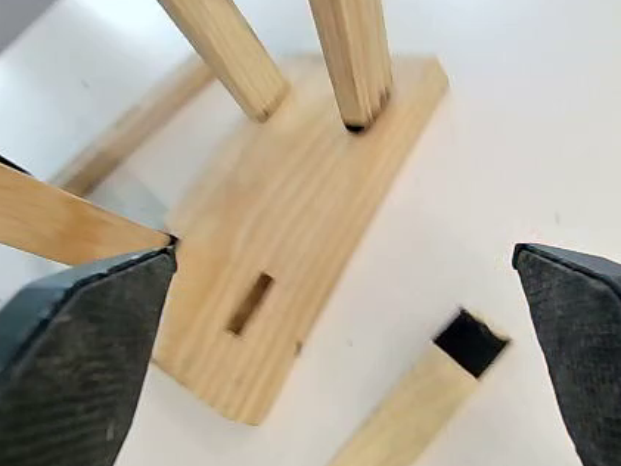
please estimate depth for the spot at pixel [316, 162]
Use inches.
Around 10.9 inches
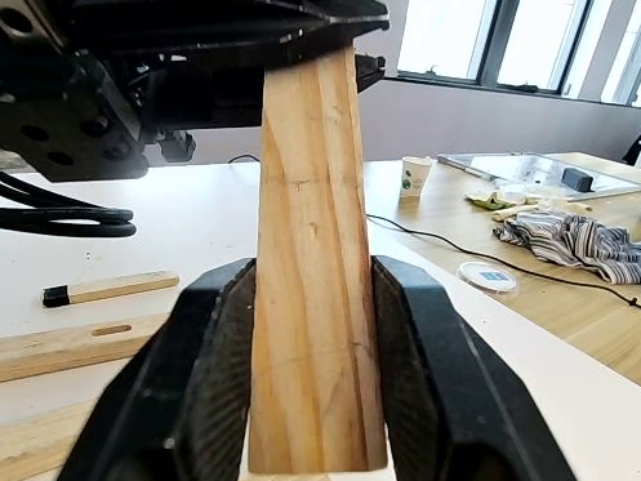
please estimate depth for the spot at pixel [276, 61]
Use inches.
Around 4.8 inches
